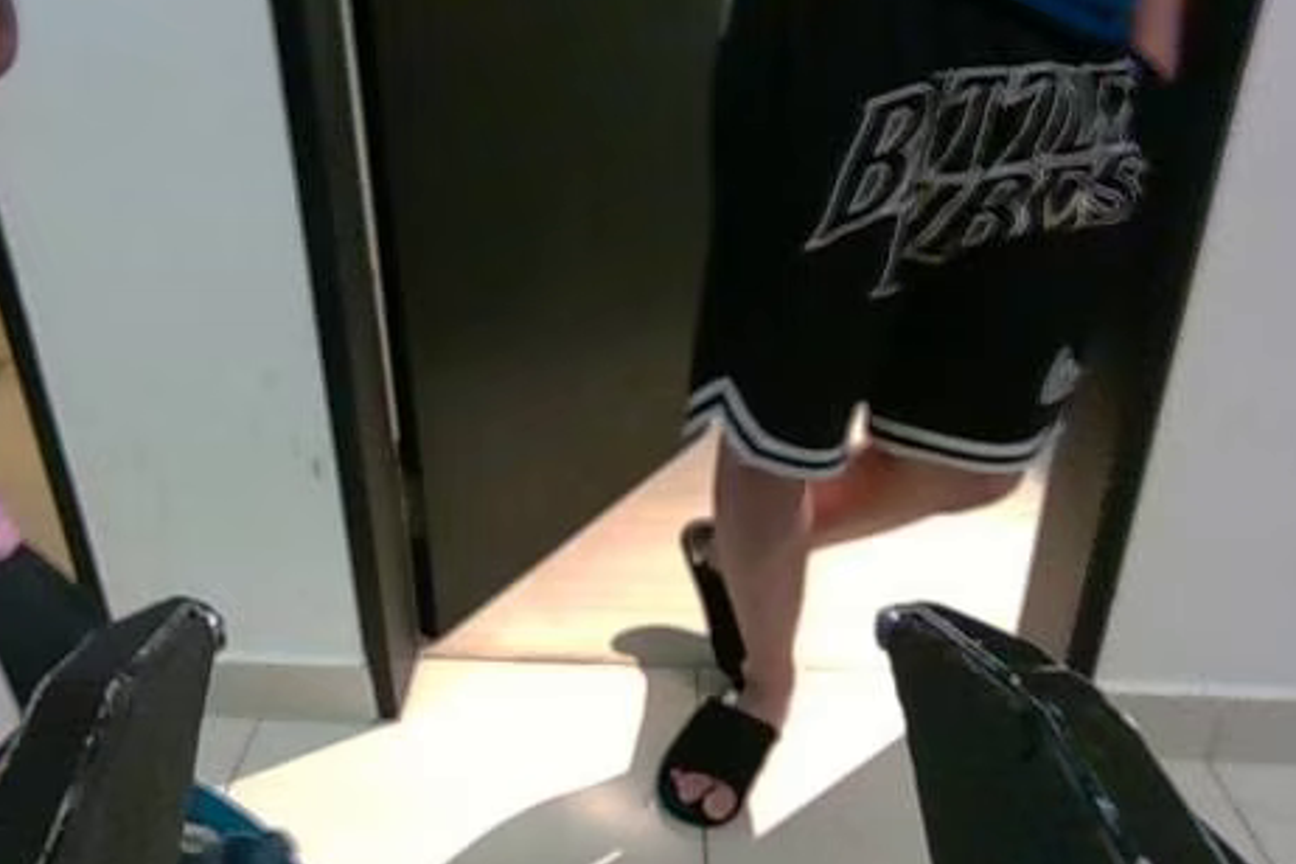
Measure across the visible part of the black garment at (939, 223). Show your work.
Actual span ≈ 35.2 cm
Edge pixels: (717, 207), (1128, 238)
Span in pixels = √((1128 − 717)² + (238 − 207)²) = 412 px
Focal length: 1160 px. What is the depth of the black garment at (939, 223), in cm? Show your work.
Depth = focal length × actual span / span in pixels = 1160 × 35.2 / 412 = 99.1 cm
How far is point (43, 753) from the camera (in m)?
0.080
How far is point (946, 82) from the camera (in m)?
0.876
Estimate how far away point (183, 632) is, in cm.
10.1
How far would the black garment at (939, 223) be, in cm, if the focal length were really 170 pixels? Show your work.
Depth = focal length × actual span / span in pixels = 170 × 35.2 / 412 = 14.5 cm
